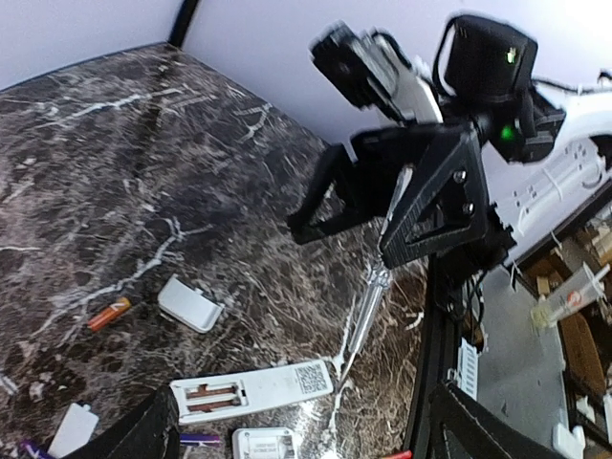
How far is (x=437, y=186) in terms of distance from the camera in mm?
148

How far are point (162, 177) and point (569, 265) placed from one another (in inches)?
166.67

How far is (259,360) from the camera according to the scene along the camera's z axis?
0.294m

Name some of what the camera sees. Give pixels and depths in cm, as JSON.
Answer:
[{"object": "purple battery", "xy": [200, 439], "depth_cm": 21.5}]

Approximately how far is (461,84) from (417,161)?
81 mm

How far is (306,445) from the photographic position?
10.08 inches

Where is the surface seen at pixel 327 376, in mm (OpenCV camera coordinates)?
(28, 138, 291)

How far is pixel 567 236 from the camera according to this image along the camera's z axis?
1.916 ft

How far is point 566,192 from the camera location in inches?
14.25

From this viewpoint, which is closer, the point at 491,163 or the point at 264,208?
the point at 264,208

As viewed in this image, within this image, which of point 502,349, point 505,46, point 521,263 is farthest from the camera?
point 521,263

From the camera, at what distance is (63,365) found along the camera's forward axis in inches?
7.85

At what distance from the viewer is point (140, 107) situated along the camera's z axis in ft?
1.425

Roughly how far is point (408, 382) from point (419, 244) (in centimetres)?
28.1

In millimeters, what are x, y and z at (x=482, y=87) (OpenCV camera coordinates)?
(133, -103, 196)

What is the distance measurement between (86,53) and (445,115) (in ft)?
1.989

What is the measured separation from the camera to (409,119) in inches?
7.70

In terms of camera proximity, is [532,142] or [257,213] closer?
[532,142]
